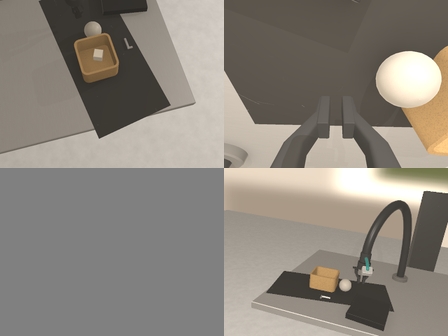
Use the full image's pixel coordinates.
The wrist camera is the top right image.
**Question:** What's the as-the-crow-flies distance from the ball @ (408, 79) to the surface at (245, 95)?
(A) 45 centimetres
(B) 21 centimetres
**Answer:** B

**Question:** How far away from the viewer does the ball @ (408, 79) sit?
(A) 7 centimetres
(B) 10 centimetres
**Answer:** B

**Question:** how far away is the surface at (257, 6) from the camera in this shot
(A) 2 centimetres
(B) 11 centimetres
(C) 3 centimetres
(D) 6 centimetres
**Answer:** B

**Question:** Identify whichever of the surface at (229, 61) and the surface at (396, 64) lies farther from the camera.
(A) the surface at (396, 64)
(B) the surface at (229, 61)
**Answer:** B

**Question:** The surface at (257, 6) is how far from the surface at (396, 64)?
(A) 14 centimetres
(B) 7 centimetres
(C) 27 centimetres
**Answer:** A

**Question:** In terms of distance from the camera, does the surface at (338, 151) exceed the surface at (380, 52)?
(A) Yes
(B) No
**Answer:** A

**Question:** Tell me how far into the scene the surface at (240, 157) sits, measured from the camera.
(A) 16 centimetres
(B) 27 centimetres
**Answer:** B

